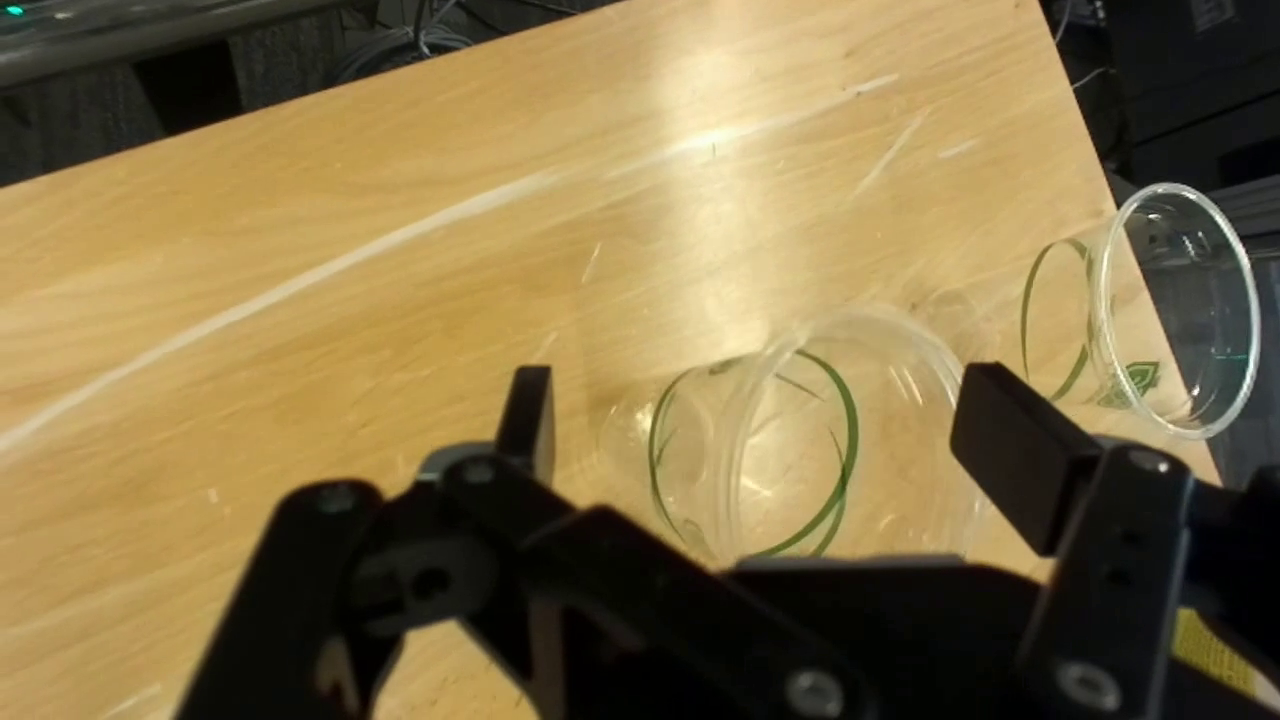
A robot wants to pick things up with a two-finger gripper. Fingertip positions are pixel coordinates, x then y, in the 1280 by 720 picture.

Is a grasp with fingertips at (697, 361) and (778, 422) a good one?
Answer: Yes

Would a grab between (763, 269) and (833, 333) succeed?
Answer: No

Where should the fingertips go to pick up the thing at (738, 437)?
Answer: [[712, 371], [763, 416]]

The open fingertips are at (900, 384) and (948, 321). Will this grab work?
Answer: Yes

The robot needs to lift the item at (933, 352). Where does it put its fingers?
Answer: [[897, 387], [944, 310]]

